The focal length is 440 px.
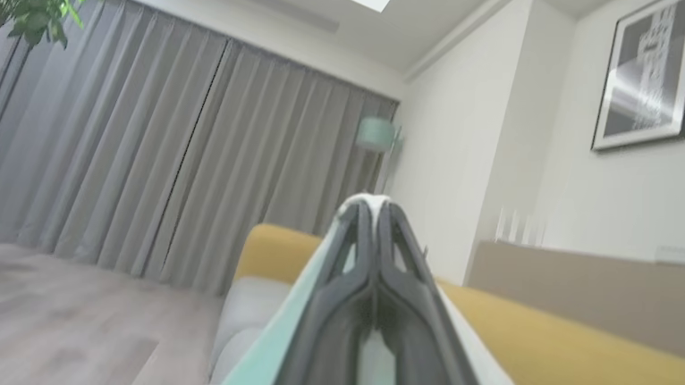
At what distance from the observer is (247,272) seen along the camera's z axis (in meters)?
2.796

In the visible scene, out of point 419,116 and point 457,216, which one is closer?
point 457,216

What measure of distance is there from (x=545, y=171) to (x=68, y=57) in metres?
3.433

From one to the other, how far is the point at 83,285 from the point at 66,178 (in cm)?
102.0

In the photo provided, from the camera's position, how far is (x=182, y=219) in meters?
3.508

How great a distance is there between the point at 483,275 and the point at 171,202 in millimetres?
2569

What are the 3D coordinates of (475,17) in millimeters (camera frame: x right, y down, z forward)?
(836, -1108, 2683)

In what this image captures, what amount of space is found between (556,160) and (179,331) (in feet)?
6.906

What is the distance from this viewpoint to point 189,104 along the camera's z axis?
3567 millimetres

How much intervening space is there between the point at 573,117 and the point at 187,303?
102.22 inches

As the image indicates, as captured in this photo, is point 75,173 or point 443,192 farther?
point 75,173

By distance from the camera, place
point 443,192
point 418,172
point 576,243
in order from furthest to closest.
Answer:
point 418,172 → point 443,192 → point 576,243

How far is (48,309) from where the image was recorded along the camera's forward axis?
2140mm

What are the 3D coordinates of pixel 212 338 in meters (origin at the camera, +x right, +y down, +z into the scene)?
(-0.697, 0.789, 2.411)

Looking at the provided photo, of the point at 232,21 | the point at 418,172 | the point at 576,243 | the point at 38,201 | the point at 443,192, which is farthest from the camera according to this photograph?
the point at 232,21

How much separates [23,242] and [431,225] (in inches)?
113.76

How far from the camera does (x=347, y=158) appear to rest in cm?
387.1

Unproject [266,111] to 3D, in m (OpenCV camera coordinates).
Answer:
(-0.632, -0.686, 3.720)

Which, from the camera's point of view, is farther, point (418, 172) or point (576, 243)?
point (418, 172)

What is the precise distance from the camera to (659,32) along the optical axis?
155.5 cm

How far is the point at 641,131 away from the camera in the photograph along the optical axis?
1.507 meters

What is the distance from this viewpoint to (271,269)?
2794 mm

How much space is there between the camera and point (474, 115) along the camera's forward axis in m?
2.349
